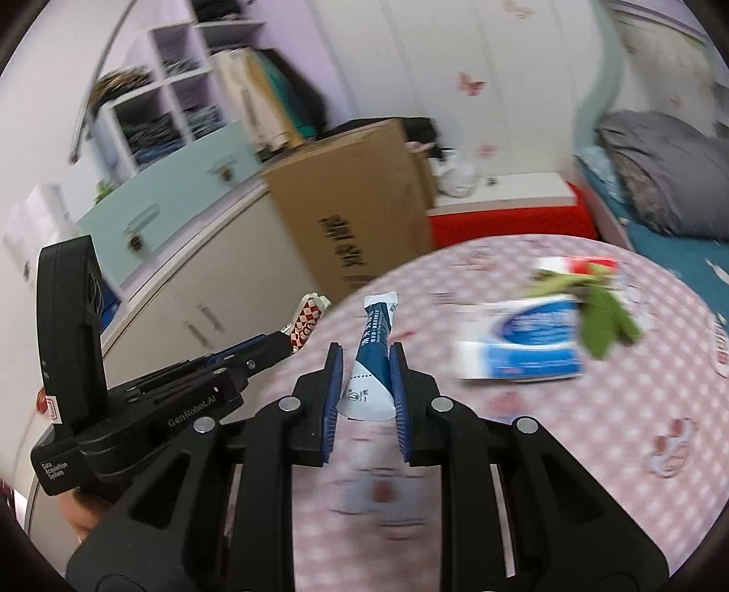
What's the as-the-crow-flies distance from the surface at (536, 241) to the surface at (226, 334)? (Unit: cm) 86.5 cm
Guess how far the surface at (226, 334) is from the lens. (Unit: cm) 81.4 cm
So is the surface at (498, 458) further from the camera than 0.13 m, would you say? Nope
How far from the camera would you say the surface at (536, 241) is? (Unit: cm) 33.8 cm
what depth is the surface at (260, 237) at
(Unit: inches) 37.4 in
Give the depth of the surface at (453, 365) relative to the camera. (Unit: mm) 249 mm
